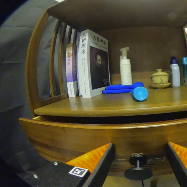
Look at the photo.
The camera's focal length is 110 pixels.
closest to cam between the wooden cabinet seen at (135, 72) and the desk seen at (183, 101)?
The desk.
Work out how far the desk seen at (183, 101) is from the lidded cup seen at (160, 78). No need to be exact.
8 in.
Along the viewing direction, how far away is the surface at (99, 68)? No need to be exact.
16 in.
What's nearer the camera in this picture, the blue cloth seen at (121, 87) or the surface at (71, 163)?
The surface at (71, 163).
